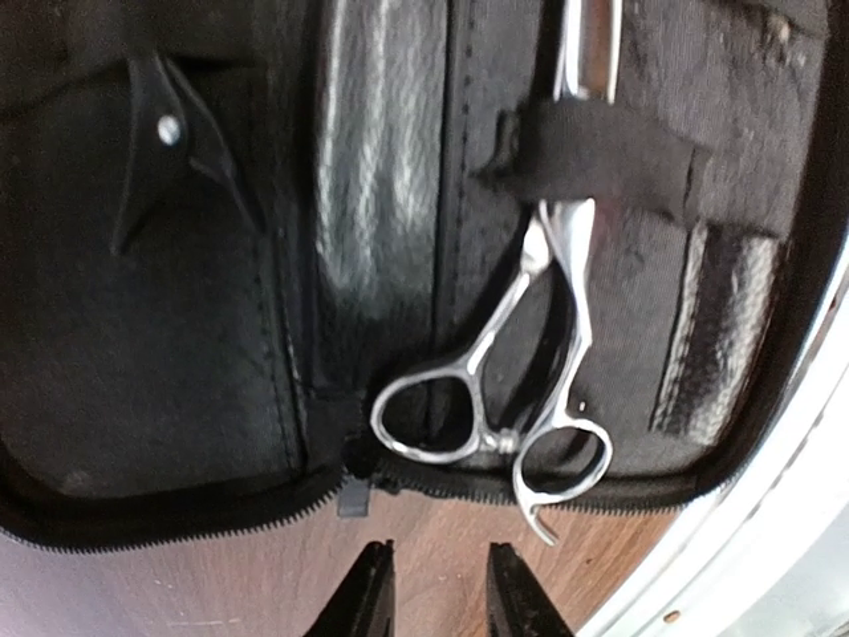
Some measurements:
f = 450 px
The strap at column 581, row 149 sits 9.1cm from the gripper's fingertips.
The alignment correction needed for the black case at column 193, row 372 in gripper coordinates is 5.5cm left and 4.2cm up.
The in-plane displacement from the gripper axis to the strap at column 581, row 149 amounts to 2.4cm right and 8.6cm up.
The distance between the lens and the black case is 8.8cm.
